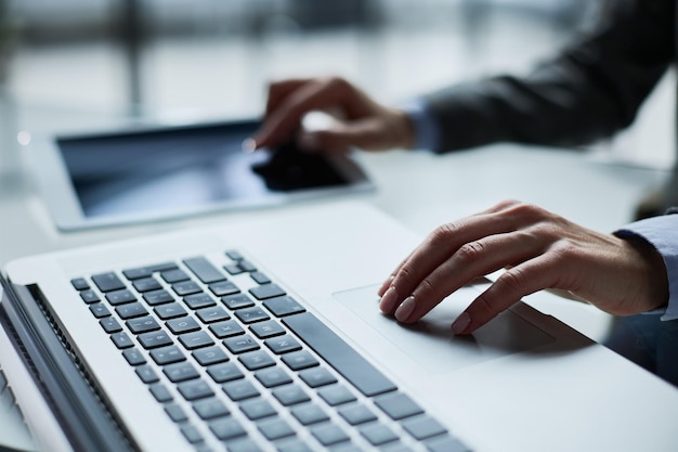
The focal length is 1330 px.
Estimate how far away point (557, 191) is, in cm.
98.5
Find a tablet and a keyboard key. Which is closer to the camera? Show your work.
Tablet: at (180, 172), depth ≈ 95.9 cm
Keyboard key: at (339, 354), depth ≈ 66.4 cm
Comparison: 66.4 < 95.9
Closer to the camera: keyboard key
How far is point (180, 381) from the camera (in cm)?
64.1
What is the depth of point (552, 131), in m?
1.148
